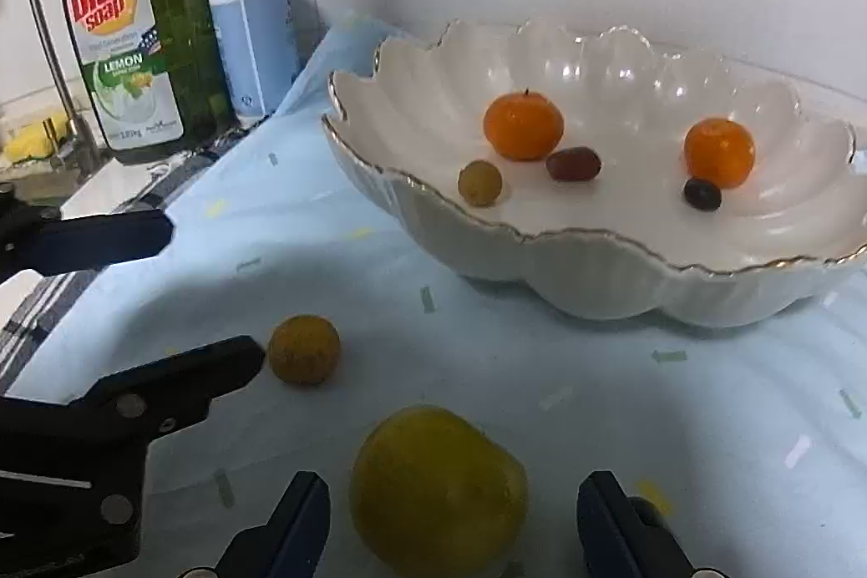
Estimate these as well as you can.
Once the photo is flipped left to right, which side of the frame holds the white scalloped bowl at (615, 246), right or left?
Answer: left
To set a sponge in the opposite half of the image from the part of the white scalloped bowl at (615, 246), should the robot put it in the right or left half?
Answer: left
